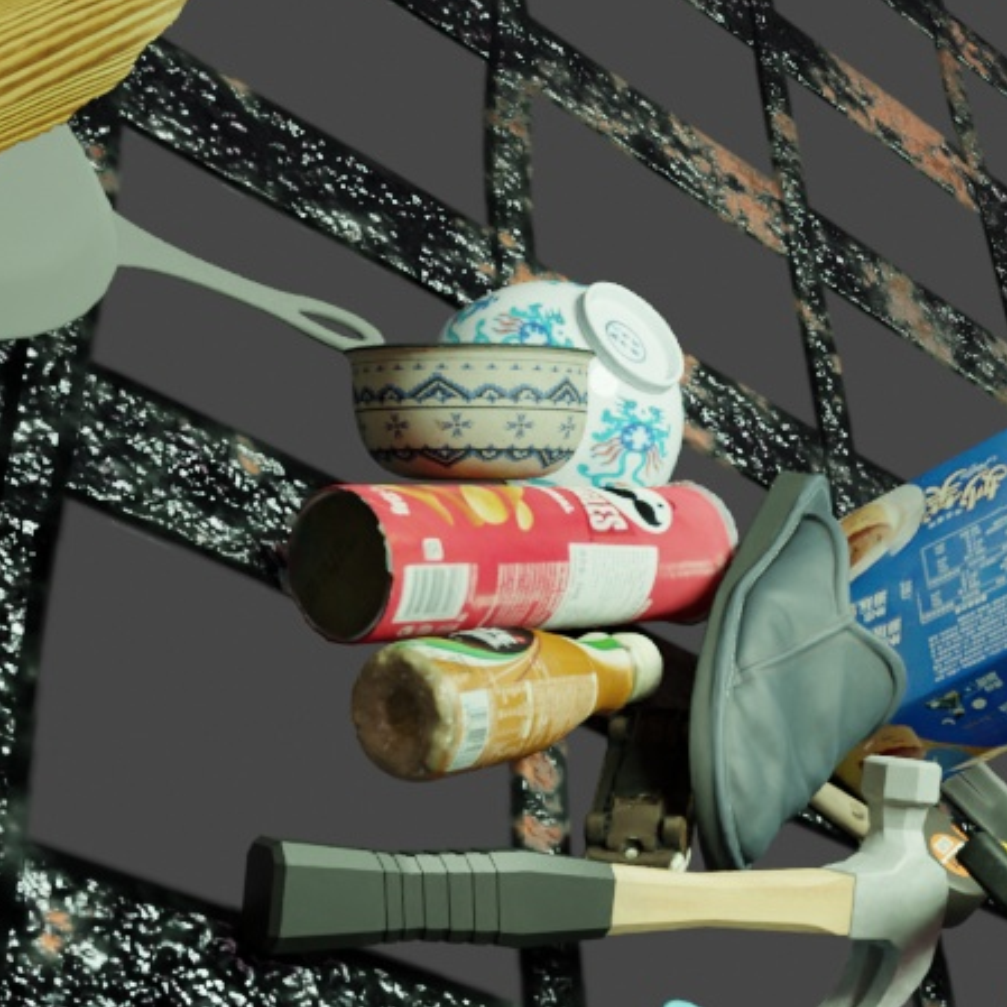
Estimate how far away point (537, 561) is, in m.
0.911
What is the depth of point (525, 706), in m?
0.878
